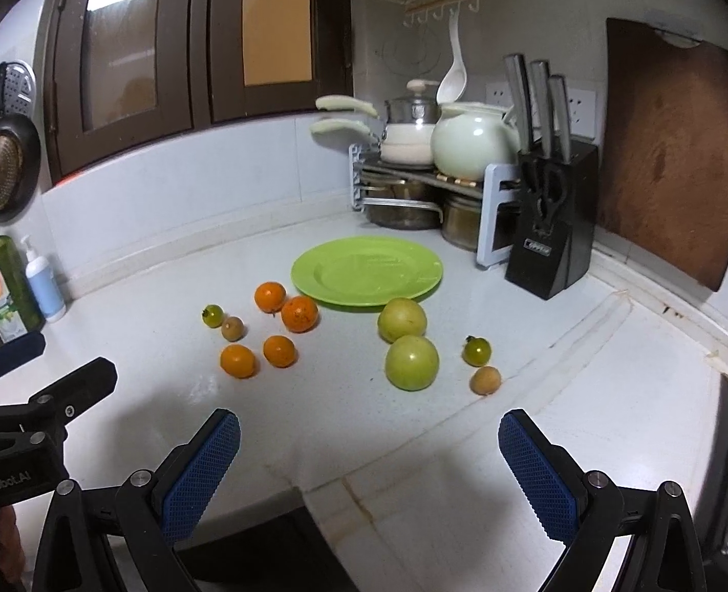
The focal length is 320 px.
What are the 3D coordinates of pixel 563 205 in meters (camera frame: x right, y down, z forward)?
(0.249, -0.117, 0.329)

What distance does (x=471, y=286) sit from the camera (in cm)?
43.5

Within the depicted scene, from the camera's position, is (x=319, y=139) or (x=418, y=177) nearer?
(x=418, y=177)

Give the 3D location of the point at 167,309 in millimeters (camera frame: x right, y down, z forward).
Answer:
(-298, 17, 413)

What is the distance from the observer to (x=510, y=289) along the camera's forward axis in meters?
0.43

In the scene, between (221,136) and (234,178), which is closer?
(221,136)

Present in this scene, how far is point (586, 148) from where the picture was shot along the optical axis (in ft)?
1.05

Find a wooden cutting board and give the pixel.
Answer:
(672, 149)

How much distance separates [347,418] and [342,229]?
472 millimetres

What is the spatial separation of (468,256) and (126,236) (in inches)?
26.74

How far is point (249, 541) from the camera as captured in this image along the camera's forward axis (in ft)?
0.59

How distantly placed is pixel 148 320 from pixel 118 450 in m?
0.23

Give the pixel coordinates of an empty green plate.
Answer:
(366, 269)

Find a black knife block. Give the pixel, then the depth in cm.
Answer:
[552,231], 36.5 cm

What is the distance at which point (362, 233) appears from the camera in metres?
0.63

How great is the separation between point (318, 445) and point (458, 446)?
11.2 cm

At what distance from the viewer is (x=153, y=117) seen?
484mm

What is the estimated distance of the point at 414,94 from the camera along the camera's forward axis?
21.80 inches

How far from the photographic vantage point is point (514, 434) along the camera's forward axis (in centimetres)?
9.0

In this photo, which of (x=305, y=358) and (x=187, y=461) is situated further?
(x=305, y=358)
